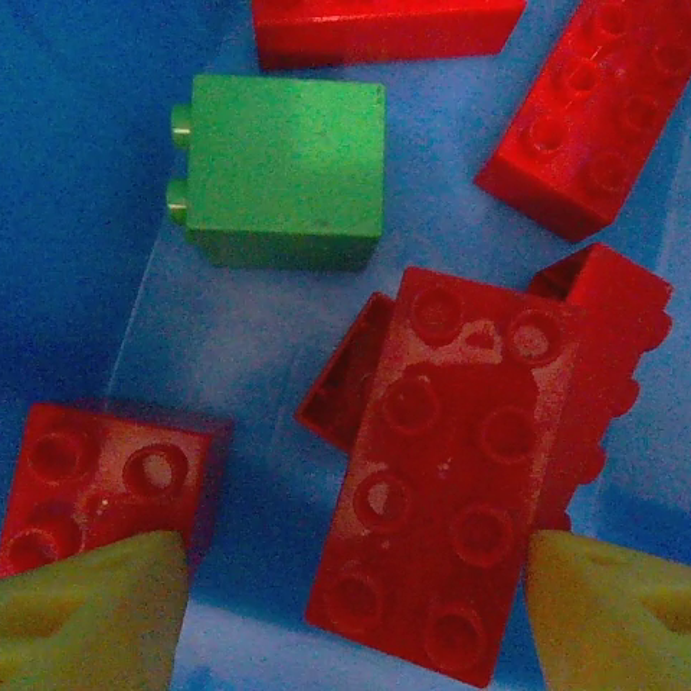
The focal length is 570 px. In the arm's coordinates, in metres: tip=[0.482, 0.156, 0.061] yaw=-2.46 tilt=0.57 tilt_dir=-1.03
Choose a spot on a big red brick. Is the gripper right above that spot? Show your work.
Big red brick: pixel (452, 490)
Going straight down, the gripper lands at: (354, 560)
Offset right in the image ≈ 0.015 m
Offset up in the image ≈ 0.012 m
Image right, in the arm's axes = (cos(yaw), sin(yaw)) = (cos(-2.46), sin(-2.46)) = (-0.777, -0.630)
Image up, in the arm's axes = (-sin(yaw), cos(yaw)) = (0.630, -0.777)
Move = offset right * image right + offset up * image up = 0.015 * (-0.777, -0.630) + 0.012 * (0.630, -0.777) = (-0.004, -0.019) m
New position = tip + move = (0.482, 0.156) + (-0.004, -0.019) = (0.478, 0.137) m
Distance to move = sqrt((-0.004)^2 + (-0.019)^2) = 0.019 m
Lined up (within 0.02 m)? 0.019 < 0.02, so yes
